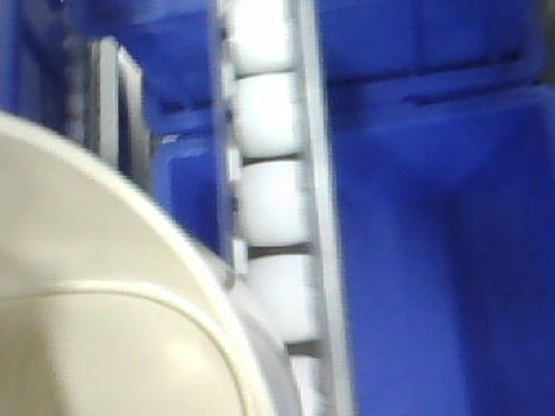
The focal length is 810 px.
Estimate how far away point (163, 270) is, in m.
0.159
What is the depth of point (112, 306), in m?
0.172
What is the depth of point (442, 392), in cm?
74.4
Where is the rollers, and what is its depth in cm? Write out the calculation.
Location: (266, 110)
Opposite edges: (228, 173), (329, 163)
Apparent span = √((329 − 228)² + (173 − 163)²) = 101 px
Physical span ≈ 3.7 cm
Distance from the camera = focal length × physical span / apparent span = 810 × 3.7 / 101 = 29.7 cm
